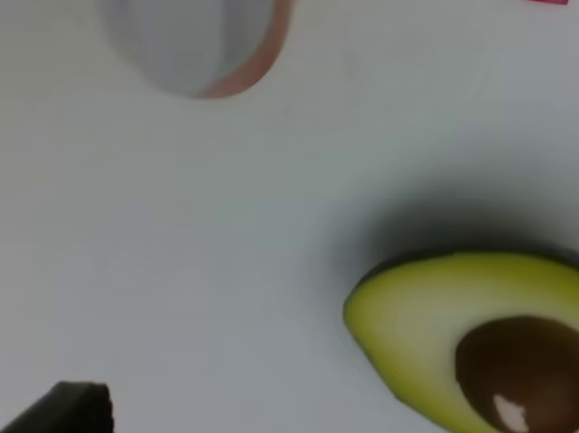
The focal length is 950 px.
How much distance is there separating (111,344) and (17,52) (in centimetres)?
8.9

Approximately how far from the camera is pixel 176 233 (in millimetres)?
278

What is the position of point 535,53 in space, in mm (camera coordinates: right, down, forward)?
(69, -45, 259)

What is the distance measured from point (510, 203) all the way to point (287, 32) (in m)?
0.082

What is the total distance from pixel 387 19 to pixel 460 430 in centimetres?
11.5

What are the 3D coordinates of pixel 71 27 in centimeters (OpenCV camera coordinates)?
(-5.9, -5.1, 26.1)

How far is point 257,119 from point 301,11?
3.3 centimetres

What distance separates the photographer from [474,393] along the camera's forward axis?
249 mm

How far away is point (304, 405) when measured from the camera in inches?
11.56

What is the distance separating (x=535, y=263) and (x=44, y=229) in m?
0.139

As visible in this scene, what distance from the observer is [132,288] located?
28.4 cm

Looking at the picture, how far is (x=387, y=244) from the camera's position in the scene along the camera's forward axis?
0.277 meters

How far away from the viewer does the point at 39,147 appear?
10.70 inches

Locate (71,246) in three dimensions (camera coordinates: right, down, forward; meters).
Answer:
(-0.062, 0.008, 0.280)

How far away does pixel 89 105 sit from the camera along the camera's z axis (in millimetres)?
268

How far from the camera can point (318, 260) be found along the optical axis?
11.00 inches

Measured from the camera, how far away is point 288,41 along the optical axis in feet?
0.854

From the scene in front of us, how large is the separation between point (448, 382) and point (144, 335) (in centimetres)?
9.2
